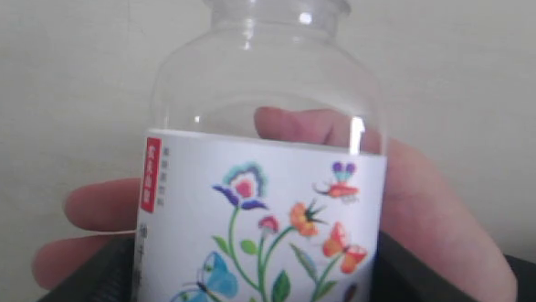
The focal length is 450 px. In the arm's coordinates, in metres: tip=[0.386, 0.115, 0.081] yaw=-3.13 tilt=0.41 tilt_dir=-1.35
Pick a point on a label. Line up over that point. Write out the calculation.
Label: pixel (262, 243)
Spot straight below the gripper: (248, 270)
Gap right in the image ≈ 0.004 m
Gap up in the image ≈ 0.014 m
Image right, in the arm's axes = (cos(yaw), sin(yaw)) = (cos(-3.13), sin(-3.13)) = (-1.000, -0.012)
Image up, in the arm's axes = (-sin(yaw), cos(yaw)) = (0.012, -1.000)
Move = gap right × image right + gap up × image up = 0.004 × (-1.000, -0.012) + 0.014 × (0.012, -1.000) = (-0.004, -0.014) m
New position = tip + move = (0.386, 0.115) + (-0.004, -0.014) = (0.382, 0.101) m
Length of the move = √((-0.004)² + (-0.014)²) = 0.015 m
Lined up already (within 0.02 m)? 0.015 < 0.02, so yes
